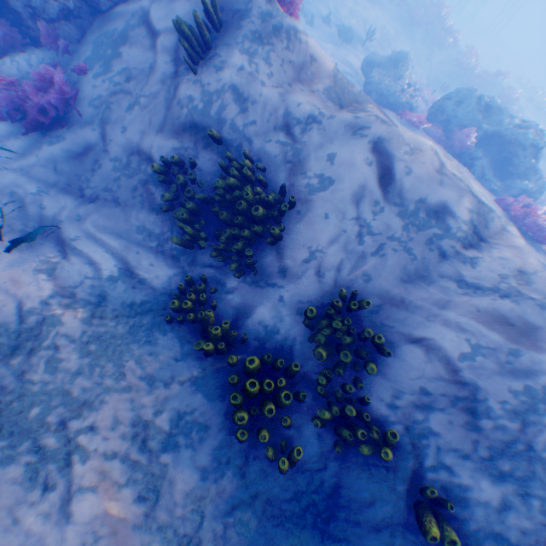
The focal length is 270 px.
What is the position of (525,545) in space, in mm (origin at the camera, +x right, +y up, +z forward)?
(2809, -3027, 3031)

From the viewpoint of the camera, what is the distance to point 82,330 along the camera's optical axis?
4289 millimetres

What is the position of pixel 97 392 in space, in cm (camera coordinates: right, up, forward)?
(-243, -166, 378)

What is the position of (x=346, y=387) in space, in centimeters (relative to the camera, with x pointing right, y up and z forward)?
(101, -158, 375)

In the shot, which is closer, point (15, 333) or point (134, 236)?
point (15, 333)

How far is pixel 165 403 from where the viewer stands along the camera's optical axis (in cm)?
389

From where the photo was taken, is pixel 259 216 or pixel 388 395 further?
pixel 259 216

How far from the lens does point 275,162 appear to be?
5234 mm

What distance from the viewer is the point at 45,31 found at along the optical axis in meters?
6.28

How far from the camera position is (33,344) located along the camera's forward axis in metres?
4.00

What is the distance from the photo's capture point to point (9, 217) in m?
5.08

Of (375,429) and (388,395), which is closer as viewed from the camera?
(375,429)

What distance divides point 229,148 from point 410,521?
20.9ft

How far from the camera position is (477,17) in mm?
47719

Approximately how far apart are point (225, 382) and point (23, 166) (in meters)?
6.06

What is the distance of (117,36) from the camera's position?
242 inches

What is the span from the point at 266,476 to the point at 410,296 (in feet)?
10.9

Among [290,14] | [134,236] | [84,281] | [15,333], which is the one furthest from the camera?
[290,14]

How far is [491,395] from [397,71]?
1494 centimetres

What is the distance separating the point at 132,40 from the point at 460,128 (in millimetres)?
12312

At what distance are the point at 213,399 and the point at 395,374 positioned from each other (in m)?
2.71

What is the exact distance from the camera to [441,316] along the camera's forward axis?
162 inches

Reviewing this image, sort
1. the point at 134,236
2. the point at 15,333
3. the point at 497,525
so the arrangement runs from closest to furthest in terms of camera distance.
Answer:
1. the point at 497,525
2. the point at 15,333
3. the point at 134,236
